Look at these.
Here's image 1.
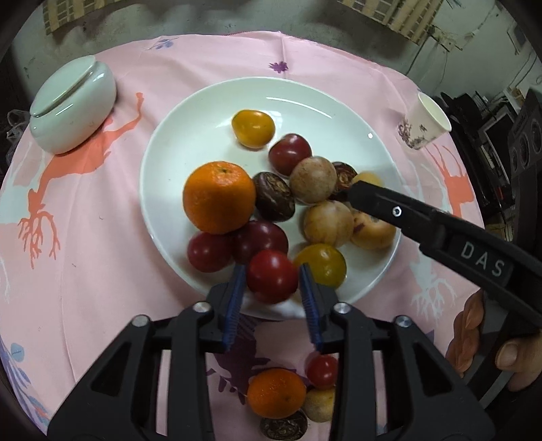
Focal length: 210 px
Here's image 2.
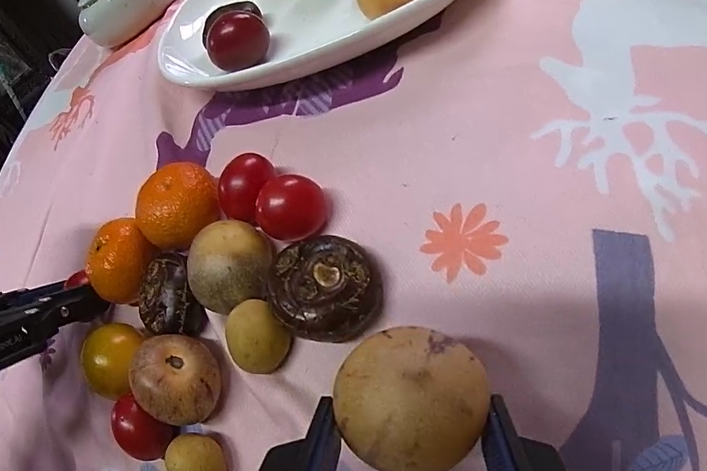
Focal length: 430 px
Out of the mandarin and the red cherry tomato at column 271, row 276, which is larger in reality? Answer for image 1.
The mandarin
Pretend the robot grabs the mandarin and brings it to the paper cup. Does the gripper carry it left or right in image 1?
Right
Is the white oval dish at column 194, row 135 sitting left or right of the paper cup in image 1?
Left
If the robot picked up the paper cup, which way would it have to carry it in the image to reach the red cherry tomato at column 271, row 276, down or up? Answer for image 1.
Down
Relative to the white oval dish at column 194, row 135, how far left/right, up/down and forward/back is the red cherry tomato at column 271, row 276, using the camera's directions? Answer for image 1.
3.0 inches right / 4.5 inches down / 3.1 inches back
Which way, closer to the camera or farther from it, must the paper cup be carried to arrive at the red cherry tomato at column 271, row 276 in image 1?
Closer
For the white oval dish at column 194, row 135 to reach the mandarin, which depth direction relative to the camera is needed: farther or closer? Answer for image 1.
Closer
